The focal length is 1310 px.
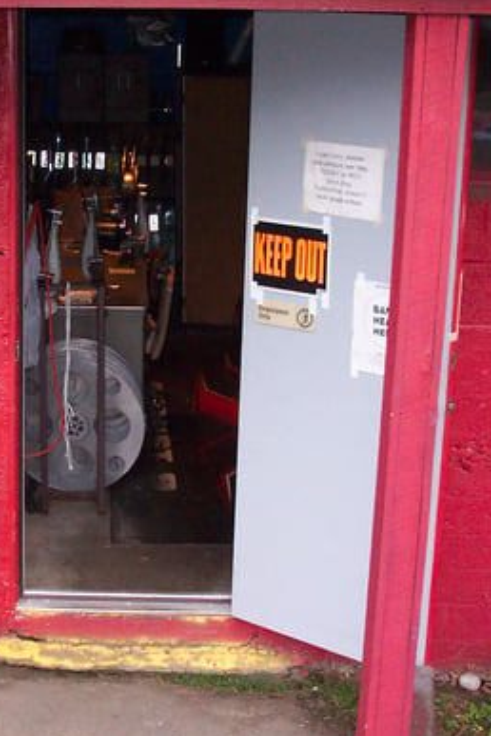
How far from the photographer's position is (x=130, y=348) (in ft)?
23.7

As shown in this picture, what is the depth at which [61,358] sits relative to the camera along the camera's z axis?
267 inches

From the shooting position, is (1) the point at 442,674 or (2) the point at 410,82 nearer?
(2) the point at 410,82

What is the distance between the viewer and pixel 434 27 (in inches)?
156

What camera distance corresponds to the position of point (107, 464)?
700 centimetres

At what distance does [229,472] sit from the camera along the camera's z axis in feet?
23.7

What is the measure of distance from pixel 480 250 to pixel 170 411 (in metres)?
4.30

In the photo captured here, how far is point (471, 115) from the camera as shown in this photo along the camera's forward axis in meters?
4.90

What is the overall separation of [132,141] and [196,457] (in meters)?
5.89

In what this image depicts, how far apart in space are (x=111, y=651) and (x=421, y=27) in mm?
2735

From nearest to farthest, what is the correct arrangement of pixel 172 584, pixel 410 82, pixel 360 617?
pixel 410 82 < pixel 360 617 < pixel 172 584

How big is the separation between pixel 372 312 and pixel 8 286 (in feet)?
4.56

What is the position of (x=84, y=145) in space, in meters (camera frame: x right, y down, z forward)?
(-1.54, -2.13, 12.51)

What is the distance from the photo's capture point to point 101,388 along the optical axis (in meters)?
6.69

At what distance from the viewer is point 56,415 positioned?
6846 millimetres

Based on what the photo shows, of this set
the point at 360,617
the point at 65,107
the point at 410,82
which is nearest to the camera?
the point at 410,82

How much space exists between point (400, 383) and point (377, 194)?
770 mm

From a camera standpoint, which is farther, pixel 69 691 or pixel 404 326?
pixel 69 691

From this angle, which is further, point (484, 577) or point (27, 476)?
point (27, 476)

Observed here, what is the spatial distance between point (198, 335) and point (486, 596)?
22.4 ft

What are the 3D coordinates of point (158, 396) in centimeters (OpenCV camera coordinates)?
(-62, 20, 931)

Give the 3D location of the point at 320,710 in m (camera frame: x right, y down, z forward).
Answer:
(0.29, 1.31, 5.02)

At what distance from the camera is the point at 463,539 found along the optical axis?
521cm
